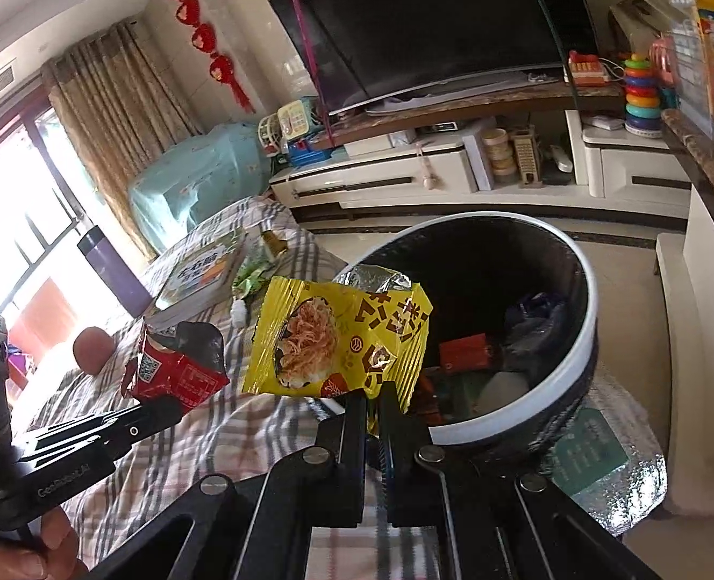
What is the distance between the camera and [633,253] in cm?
71.0

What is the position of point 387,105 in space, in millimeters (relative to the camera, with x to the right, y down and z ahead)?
(125, -778, 1231)

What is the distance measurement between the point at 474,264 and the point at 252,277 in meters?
0.23

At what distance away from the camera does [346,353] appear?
0.12 meters

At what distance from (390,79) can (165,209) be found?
1443mm

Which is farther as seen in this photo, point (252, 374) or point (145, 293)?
point (145, 293)

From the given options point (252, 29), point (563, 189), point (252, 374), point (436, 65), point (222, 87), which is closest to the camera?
point (252, 374)

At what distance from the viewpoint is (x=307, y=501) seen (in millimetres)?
65

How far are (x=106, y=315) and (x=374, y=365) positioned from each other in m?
0.85

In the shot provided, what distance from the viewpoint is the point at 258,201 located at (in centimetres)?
69.0

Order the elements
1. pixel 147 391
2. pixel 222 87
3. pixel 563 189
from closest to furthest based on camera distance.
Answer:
1. pixel 147 391
2. pixel 563 189
3. pixel 222 87

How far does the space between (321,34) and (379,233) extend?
0.95 m

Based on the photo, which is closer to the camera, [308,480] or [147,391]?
[308,480]

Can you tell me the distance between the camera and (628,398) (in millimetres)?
328

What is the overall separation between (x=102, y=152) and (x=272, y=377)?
102.35 inches

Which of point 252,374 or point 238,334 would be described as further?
point 238,334

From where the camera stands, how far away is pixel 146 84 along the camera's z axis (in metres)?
1.81

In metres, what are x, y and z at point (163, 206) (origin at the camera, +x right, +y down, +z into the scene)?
(-1.164, -0.513, 1.699)

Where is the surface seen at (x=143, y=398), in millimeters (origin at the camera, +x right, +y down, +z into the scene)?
(-133, 65, 166)

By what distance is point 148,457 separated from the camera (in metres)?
0.24

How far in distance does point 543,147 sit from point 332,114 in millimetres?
975

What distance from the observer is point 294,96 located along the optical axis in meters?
1.69

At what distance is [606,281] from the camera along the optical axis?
27.65 inches
